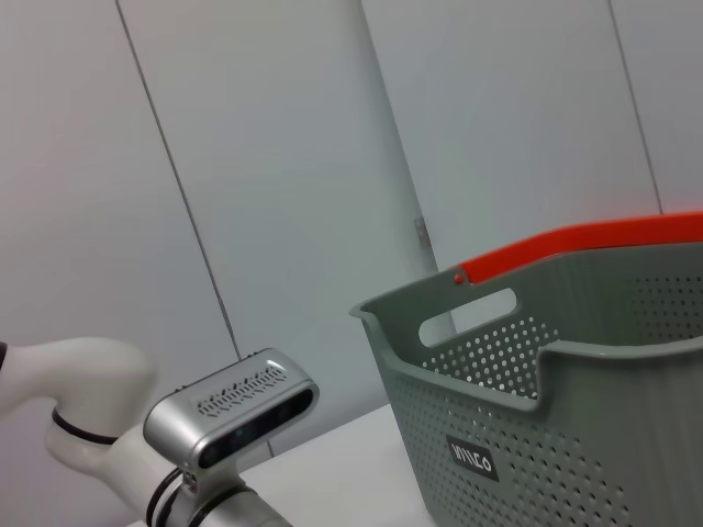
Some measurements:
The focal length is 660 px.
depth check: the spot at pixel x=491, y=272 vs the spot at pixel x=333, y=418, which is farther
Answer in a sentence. Between the spot at pixel x=491, y=272 and the spot at pixel x=333, y=418, the one lying at greater depth is the spot at pixel x=333, y=418.
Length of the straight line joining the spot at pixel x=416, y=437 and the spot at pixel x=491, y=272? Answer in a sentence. From the spot at pixel x=416, y=437 to the spot at pixel x=491, y=272 it is 19.7 cm.
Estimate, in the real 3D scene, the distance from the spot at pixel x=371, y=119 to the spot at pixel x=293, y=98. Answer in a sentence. The distance from the spot at pixel x=371, y=119 to the spot at pixel x=293, y=98 is 11.2 cm.
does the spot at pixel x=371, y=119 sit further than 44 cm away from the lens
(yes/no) Yes
